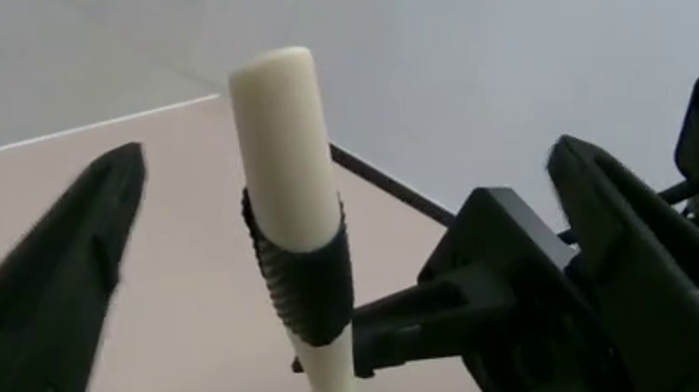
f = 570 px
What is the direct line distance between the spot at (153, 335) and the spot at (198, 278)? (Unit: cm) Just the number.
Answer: 10.4
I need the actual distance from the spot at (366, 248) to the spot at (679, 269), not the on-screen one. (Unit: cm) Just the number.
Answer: 70.1
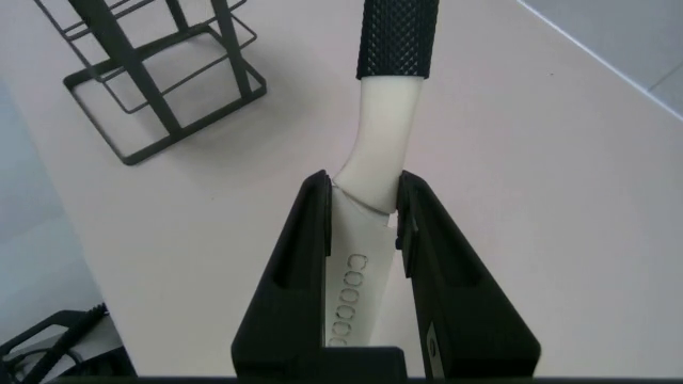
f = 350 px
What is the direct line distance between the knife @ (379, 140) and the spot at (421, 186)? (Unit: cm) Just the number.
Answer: 2.0
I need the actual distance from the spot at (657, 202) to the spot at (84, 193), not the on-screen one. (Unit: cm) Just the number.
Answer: 51.3
